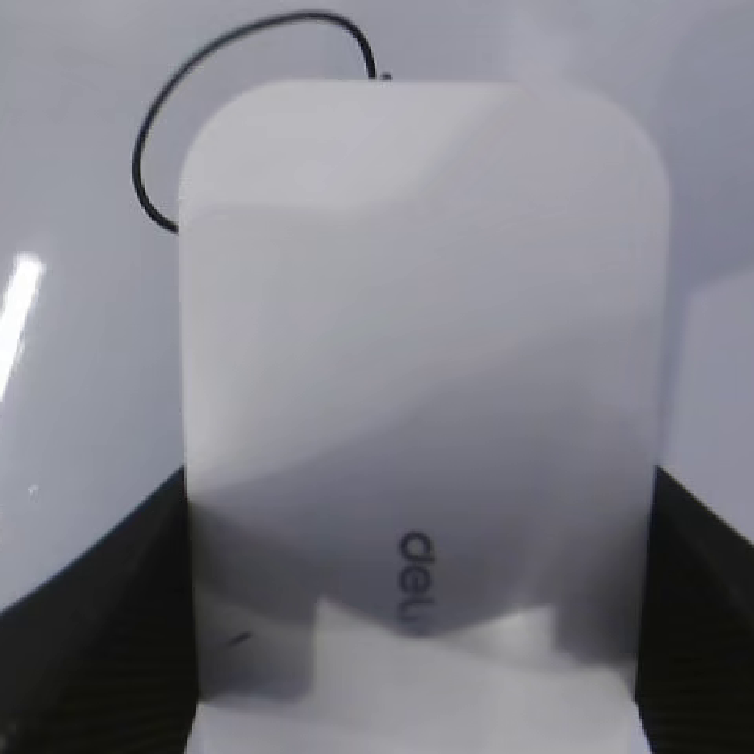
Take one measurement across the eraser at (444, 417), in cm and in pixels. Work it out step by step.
Physical span ≈ 6.3 cm
Opposite edges: (184, 417), (658, 417)
Apparent span = 658 − 184 = 474 px
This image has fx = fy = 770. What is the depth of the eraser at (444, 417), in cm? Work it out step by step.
Depth = focal length × physical span / apparent span = 770 × 6.3 / 474 = 10.2 cm
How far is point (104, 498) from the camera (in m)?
0.21
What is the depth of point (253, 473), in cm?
10.2
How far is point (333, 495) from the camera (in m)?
0.10
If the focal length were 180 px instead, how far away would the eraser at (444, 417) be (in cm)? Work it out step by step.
Depth = focal length × physical span / apparent span = 180 × 6.3 / 474 = 2.4 cm
